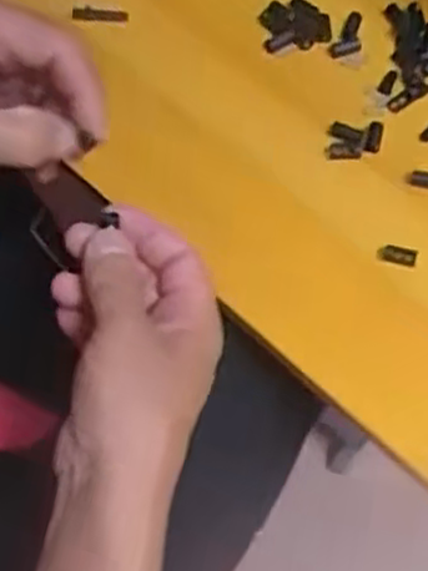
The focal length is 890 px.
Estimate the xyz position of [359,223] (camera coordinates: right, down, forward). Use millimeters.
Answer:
(85, -35, 517)

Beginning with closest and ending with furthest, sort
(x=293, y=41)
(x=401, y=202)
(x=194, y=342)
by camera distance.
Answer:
1. (x=194, y=342)
2. (x=401, y=202)
3. (x=293, y=41)

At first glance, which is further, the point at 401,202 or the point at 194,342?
the point at 401,202

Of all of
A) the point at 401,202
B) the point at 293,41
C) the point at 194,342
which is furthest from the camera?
the point at 293,41

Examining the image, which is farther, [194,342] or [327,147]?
[327,147]

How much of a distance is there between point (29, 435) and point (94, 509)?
0.335m

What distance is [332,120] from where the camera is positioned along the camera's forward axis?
0.544m

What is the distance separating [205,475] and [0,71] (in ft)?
0.880

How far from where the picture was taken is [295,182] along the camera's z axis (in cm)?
53.5

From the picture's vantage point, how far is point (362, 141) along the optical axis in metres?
0.534

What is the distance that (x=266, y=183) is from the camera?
0.535m

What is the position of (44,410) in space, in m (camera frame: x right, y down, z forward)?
(-0.131, 0.098, 0.690)

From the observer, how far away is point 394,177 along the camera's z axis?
0.530 m

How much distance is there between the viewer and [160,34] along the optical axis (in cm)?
59.5

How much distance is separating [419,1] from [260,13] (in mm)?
105

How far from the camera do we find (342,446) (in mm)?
896

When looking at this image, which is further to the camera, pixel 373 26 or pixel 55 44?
pixel 373 26

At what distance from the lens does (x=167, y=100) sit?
1.889 feet

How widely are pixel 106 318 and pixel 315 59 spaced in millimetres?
271

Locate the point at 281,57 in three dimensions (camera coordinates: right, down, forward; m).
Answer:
(0.043, -0.142, 0.575)

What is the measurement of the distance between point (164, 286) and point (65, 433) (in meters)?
0.085

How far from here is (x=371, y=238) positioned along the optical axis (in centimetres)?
50.9

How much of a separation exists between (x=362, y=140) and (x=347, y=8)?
0.108 metres
